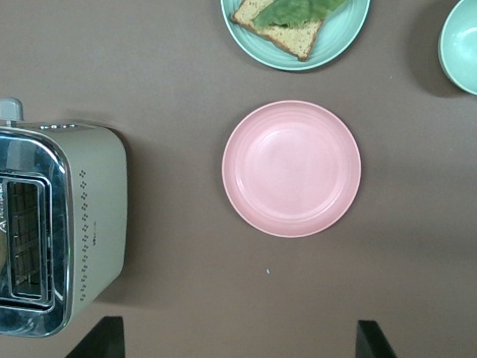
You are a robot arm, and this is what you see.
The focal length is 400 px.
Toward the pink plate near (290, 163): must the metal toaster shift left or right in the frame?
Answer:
Right
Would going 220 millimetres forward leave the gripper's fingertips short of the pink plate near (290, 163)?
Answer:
Yes
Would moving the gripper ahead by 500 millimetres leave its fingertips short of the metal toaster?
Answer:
No
